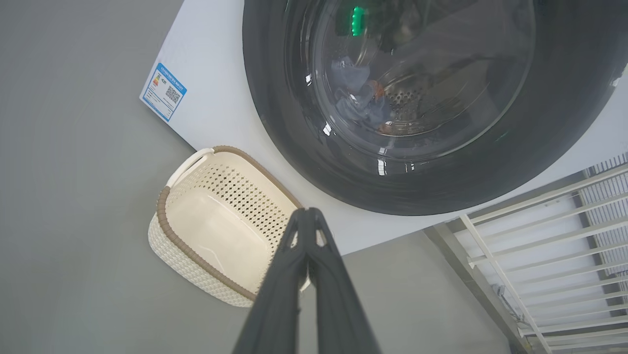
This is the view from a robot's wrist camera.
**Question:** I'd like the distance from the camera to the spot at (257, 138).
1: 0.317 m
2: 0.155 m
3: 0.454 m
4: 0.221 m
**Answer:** 3

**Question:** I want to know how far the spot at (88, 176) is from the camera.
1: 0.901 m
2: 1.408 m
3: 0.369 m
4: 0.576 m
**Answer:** 3

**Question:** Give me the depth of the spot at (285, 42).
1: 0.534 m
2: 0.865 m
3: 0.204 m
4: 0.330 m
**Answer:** 4

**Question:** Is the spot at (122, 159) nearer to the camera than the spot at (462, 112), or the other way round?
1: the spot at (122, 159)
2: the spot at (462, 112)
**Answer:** 2

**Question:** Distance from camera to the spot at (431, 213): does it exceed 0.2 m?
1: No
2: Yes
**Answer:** 2

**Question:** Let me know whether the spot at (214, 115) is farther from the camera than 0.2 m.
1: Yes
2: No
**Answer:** 1

